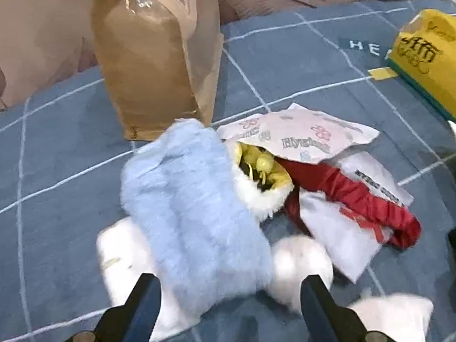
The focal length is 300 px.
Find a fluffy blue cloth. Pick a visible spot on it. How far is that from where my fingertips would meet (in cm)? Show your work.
Where the fingertips would meet: at (229, 276), depth ~ 13.1 cm
Fluffy blue cloth: at (211, 252), depth ~ 13.6 cm
Ahead = object depth - fingertip depth = 13.6 - 13.1 = 0.5 cm
Right of the fingertips ~ -0.8 cm
Down from the fingertips ~ -0.9 cm
Straight-line distance = sqrt(ahead**2 + right**2 + down**2) = sqrt(0.5**2 + (-0.8)**2 + (-0.9)**2) = 1.3 cm
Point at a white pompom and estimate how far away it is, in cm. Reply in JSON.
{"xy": [299, 257], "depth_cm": 16.3}
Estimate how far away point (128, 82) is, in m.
0.202
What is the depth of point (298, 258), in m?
0.163
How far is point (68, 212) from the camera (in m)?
0.227
